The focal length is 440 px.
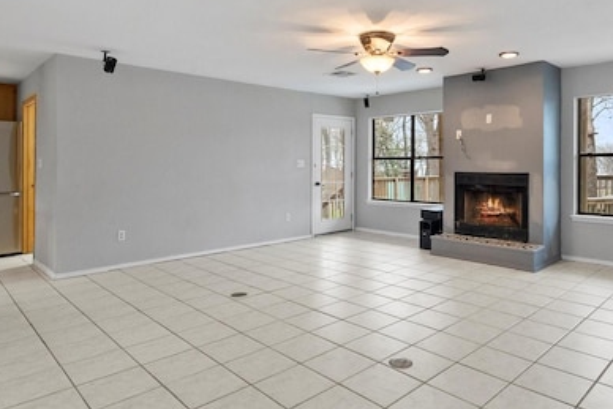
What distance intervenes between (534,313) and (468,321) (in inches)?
24.7

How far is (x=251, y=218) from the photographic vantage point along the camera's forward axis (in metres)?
6.93

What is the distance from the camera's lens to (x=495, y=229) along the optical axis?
225 inches

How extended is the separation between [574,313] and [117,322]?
3.77 metres

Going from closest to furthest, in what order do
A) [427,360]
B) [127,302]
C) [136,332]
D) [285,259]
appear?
1. [427,360]
2. [136,332]
3. [127,302]
4. [285,259]

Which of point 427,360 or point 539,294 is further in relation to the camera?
point 539,294

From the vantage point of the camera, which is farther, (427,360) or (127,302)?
(127,302)

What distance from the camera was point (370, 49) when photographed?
3.78 m

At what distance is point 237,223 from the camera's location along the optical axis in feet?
22.2

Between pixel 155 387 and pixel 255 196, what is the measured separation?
170 inches

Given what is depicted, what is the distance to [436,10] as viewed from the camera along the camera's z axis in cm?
326

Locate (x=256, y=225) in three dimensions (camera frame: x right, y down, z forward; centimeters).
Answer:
(-73, 29, 700)

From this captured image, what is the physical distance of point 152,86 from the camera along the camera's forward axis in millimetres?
5857

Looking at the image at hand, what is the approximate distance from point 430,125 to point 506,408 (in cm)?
569

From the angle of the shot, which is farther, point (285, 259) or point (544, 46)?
point (285, 259)

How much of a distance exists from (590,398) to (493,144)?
3865 mm

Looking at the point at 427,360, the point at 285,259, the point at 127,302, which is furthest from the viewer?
the point at 285,259

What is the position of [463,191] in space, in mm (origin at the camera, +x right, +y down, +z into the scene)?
(2244, -186, 6088)

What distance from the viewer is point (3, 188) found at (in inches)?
264

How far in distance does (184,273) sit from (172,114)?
2.11m

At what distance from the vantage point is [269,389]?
2675 millimetres

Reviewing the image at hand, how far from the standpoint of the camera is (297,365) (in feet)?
9.66

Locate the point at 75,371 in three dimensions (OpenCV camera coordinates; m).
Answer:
(-1.41, 1.02, 3.05)
